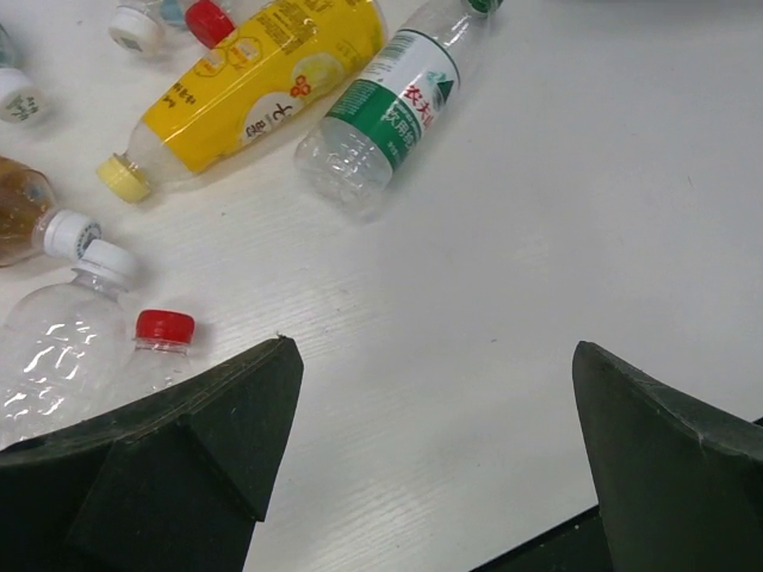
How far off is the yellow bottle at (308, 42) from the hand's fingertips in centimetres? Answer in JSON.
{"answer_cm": 28.0}
